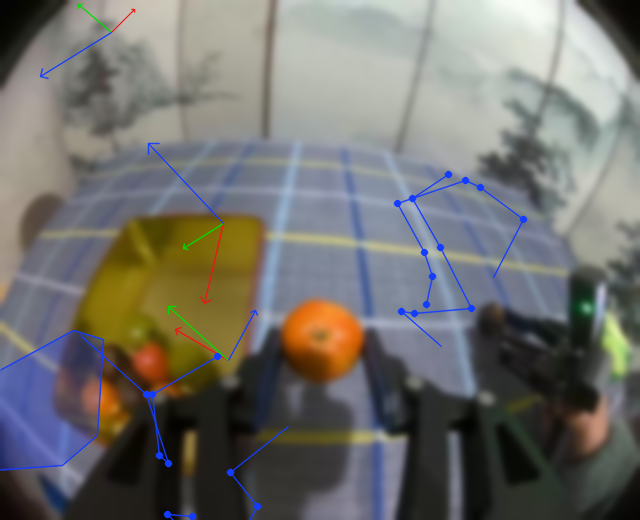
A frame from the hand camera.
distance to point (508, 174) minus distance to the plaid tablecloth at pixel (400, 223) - 15 in.
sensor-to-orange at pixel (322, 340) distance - 4 in.
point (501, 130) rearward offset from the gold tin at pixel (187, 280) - 15 in.
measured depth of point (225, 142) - 20 in.
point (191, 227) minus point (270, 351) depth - 6 in.
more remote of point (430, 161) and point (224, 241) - Point (430, 161).
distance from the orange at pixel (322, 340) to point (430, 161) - 37 in.
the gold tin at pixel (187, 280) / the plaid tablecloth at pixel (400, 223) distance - 12 in.
